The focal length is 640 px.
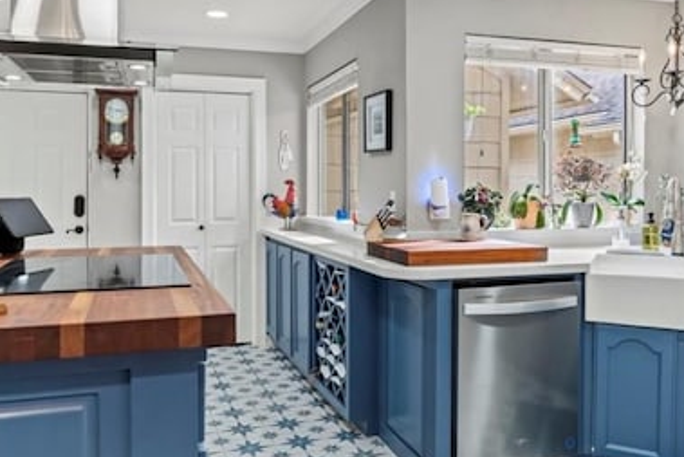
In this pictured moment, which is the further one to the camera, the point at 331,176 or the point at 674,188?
the point at 331,176

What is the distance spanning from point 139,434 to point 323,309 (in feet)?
7.29

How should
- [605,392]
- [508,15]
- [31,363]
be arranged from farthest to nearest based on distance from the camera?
[508,15], [605,392], [31,363]

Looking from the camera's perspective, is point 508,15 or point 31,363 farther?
point 508,15

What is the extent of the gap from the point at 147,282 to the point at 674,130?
10.3 feet

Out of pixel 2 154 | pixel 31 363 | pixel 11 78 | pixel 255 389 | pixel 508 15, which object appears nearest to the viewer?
pixel 31 363

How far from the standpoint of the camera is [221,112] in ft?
16.3

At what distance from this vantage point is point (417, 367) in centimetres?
272

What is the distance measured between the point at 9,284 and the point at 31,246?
3213 mm

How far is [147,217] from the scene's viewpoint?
4.84m

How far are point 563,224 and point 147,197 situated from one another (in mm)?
2995

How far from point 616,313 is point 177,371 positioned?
198cm

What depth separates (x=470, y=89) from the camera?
3.45 meters

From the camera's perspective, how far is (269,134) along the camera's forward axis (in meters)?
5.06

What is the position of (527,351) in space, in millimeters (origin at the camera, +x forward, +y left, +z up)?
(2701, -777, -512)

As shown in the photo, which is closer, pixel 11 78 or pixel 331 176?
pixel 11 78

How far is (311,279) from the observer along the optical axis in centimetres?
376

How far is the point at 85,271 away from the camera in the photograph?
81.6 inches

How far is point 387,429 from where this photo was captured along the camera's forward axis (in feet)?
10.2

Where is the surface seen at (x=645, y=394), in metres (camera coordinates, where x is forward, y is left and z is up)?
(2.68, -1.25, -0.68)

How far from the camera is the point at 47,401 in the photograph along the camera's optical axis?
1.38m

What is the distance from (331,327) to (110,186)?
235 cm

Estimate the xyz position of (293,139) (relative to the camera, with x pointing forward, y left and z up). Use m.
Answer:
(5.10, 0.39, 0.71)
